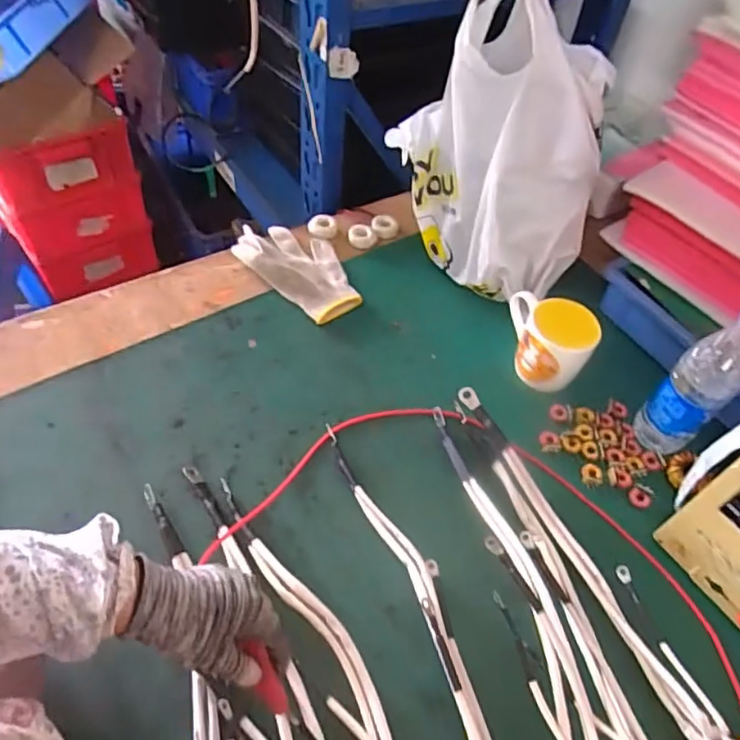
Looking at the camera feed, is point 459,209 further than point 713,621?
Yes

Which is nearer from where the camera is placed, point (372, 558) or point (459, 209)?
point (372, 558)

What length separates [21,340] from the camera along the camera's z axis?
729 mm

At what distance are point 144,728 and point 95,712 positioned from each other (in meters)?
0.045

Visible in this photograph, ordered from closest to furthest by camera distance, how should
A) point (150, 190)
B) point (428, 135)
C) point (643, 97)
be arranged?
point (428, 135)
point (643, 97)
point (150, 190)

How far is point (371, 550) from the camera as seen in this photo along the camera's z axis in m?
0.610

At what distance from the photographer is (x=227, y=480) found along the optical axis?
0.643 meters

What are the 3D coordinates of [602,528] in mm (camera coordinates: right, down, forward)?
(263, 179, 664)

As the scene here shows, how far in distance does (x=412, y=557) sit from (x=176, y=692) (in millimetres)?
243

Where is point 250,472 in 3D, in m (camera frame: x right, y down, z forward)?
(-0.131, 0.112, 0.649)

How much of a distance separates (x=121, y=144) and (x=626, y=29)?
1.038m

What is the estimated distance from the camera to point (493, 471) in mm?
662

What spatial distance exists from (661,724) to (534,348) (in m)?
0.395

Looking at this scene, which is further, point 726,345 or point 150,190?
point 150,190

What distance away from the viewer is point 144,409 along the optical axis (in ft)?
2.262

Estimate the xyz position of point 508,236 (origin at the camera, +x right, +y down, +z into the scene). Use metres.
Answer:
(0.172, -0.166, 0.731)

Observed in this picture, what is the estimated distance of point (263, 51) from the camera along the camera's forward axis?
1038 mm

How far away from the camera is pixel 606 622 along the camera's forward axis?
588mm

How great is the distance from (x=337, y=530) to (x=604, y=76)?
627 millimetres

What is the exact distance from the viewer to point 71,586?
1.244 ft

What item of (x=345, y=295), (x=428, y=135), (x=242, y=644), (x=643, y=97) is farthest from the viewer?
(x=643, y=97)

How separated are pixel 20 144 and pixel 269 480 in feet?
3.314

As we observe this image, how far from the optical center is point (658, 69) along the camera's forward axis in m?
1.084
